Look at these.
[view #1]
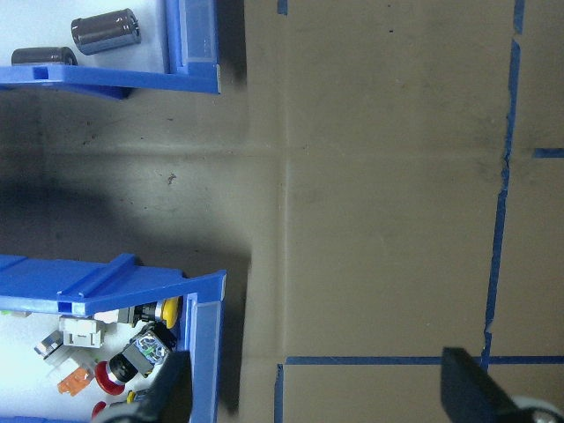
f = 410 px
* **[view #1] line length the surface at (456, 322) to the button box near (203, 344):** 28.2 centimeters
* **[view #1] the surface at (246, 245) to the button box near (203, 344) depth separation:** 6.1 centimeters
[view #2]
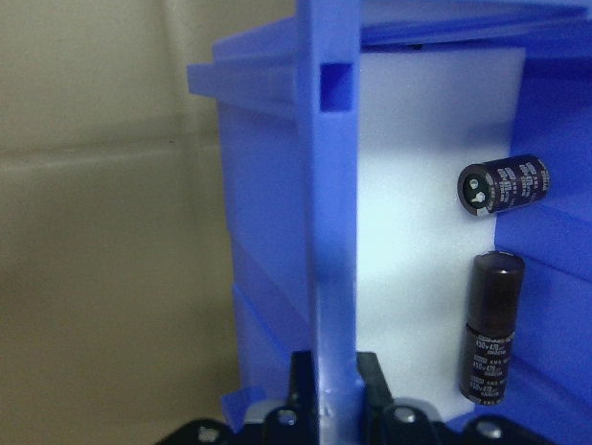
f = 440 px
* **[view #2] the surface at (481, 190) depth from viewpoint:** 22.8 centimeters
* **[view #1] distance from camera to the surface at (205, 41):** 35.2 centimeters
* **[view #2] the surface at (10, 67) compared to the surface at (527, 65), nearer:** the surface at (527, 65)
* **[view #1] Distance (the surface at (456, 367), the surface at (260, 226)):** 32.1 centimeters
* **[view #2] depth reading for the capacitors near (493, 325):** 25.1 centimeters
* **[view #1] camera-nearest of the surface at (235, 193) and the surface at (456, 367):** the surface at (456, 367)
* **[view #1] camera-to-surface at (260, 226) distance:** 44.0 centimeters
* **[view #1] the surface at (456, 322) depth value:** 46.2 centimeters
